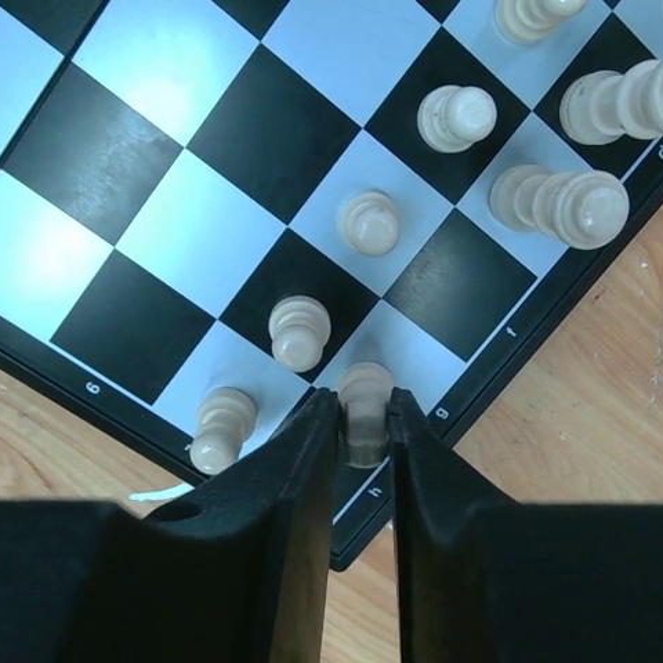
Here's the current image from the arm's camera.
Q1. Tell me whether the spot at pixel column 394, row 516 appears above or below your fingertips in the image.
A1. below

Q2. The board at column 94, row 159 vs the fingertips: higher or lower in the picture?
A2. higher

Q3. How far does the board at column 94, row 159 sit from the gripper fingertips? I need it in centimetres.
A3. about 9.1 centimeters

